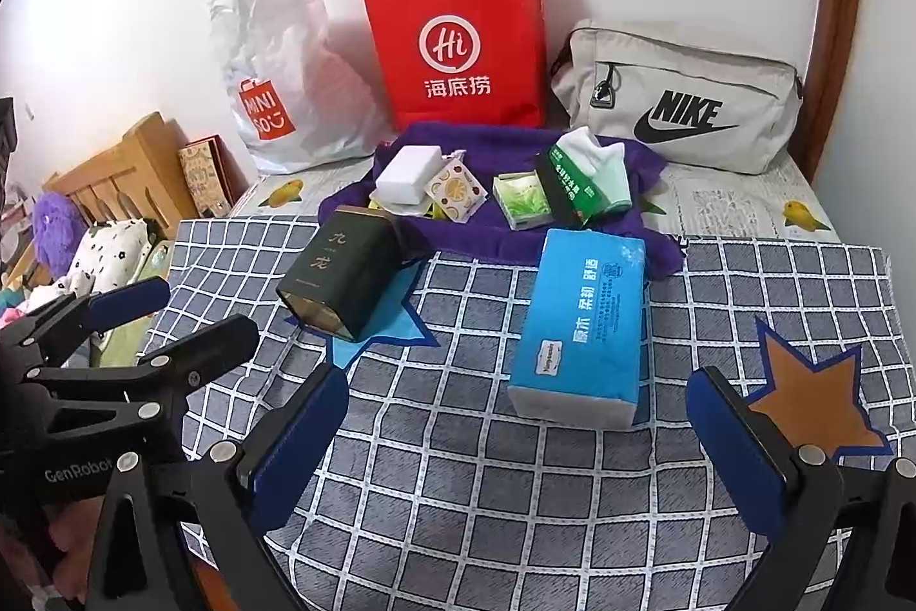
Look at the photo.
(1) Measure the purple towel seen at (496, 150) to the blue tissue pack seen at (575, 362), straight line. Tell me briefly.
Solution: That's roughly 36.3 centimetres.
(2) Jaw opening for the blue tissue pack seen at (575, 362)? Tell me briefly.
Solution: 8.5 centimetres wide.
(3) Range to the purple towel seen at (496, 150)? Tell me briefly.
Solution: 54.1 centimetres, roughly.
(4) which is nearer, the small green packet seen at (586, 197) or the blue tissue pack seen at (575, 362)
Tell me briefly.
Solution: Looks like the blue tissue pack.
